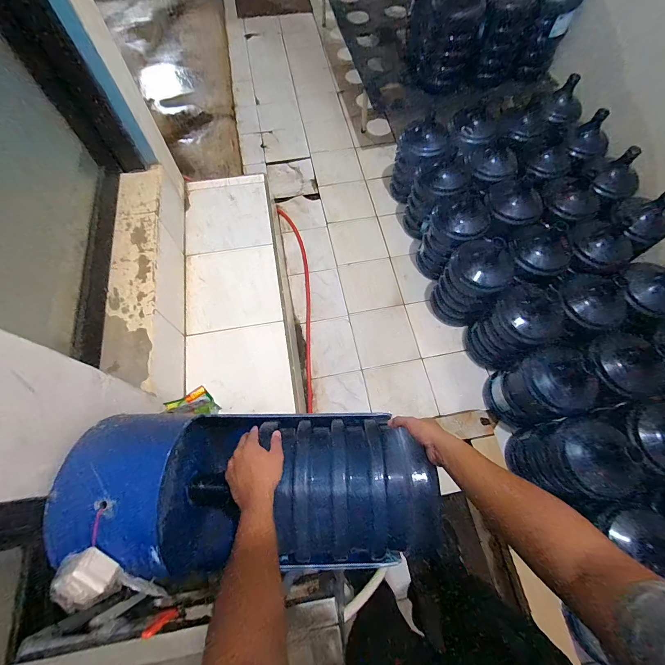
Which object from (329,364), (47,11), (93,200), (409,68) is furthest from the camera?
(409,68)

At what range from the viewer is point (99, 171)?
1180 millimetres

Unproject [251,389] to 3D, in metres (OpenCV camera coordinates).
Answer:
(-0.301, 0.211, 1.197)

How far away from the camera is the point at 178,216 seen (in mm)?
1430

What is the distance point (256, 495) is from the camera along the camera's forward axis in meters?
0.498

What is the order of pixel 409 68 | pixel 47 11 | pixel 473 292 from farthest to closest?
pixel 409 68 → pixel 473 292 → pixel 47 11

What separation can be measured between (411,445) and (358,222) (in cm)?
149.0

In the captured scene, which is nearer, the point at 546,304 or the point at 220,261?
the point at 546,304

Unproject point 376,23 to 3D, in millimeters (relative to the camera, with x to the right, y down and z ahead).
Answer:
(281, -1971, 2051)

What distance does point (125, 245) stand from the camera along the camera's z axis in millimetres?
1162

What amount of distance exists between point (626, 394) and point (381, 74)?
214.0 centimetres

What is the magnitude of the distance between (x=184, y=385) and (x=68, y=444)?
57.0 centimetres

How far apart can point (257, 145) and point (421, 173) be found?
44.84 inches

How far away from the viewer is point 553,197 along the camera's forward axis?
1410 mm

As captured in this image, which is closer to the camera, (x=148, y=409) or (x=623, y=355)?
(x=148, y=409)

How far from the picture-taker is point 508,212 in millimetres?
1411

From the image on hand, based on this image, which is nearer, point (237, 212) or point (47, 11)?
point (47, 11)

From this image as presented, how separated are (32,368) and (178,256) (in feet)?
2.847

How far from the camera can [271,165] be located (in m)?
2.031

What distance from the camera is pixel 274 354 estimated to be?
1258mm

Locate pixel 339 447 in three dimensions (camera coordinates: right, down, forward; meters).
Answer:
(0.014, 0.222, 0.622)

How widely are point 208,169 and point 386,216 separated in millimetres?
1155

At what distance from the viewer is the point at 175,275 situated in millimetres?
1289
